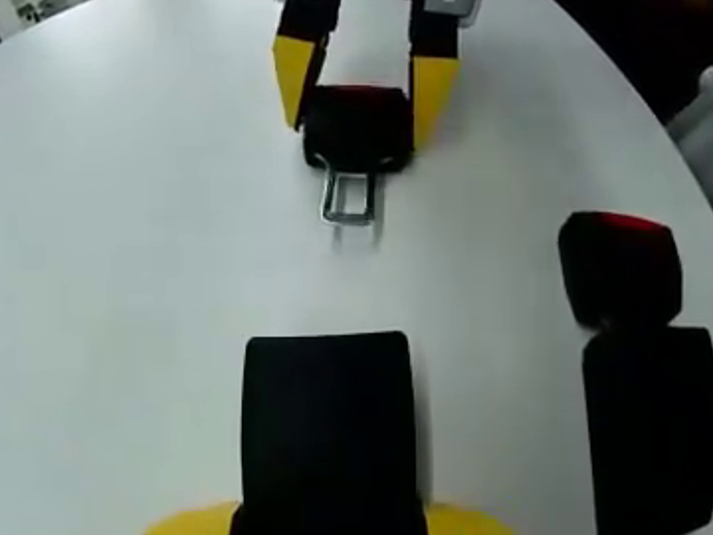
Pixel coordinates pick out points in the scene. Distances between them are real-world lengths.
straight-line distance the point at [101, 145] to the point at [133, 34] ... 21 cm.
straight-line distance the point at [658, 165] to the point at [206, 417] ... 28 cm.
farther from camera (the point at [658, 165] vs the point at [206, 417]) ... The point at [658, 165].
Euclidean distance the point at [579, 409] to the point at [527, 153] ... 14 cm.
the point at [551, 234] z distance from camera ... 18 cm.
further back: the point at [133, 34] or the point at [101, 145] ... The point at [133, 34].
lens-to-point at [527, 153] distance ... 21 cm.
